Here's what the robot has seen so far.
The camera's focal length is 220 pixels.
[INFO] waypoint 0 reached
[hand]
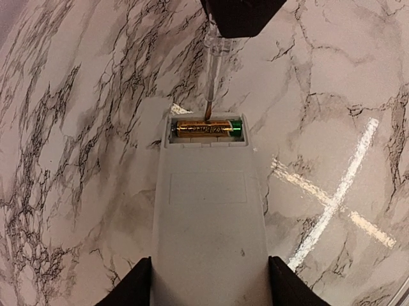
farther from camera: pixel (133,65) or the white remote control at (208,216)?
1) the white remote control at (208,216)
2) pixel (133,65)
2

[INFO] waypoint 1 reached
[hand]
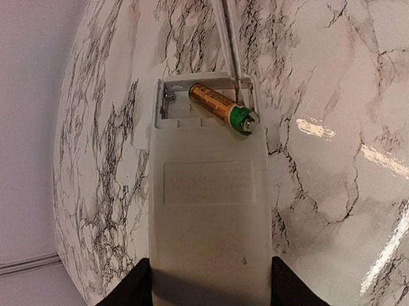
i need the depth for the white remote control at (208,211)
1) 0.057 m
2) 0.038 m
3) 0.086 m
3

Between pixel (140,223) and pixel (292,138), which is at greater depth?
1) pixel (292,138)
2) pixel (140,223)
2

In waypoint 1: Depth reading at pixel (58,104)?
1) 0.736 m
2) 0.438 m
2

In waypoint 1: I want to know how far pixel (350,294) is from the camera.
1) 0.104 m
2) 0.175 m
1

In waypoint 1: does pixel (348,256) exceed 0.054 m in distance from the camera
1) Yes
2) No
1

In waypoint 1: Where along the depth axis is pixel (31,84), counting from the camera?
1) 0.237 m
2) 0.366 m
2

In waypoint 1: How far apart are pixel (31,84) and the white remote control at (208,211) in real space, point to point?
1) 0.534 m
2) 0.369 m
1

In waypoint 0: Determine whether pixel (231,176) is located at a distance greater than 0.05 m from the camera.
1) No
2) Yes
2

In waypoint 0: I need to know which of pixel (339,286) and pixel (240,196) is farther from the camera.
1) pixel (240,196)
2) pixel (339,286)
2

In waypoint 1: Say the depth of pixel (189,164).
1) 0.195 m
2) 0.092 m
2

